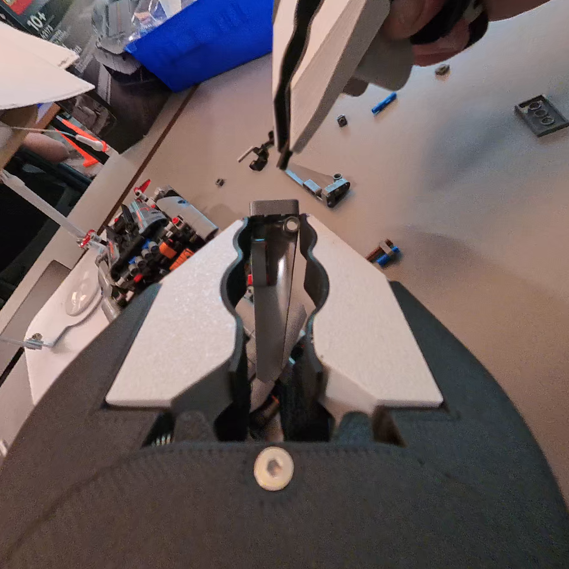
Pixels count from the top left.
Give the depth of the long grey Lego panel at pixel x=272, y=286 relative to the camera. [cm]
It's about 15.2 centimetres away.
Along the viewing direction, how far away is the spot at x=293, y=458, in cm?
Roughly 5.4 centimetres from the viewpoint.
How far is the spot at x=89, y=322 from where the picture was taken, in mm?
Maybe 362 millimetres.
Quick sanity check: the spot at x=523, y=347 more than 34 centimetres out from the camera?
No
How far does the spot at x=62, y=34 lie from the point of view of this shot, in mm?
It's 409 millimetres away.
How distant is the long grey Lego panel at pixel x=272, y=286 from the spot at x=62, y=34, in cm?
Around 55.2 centimetres.
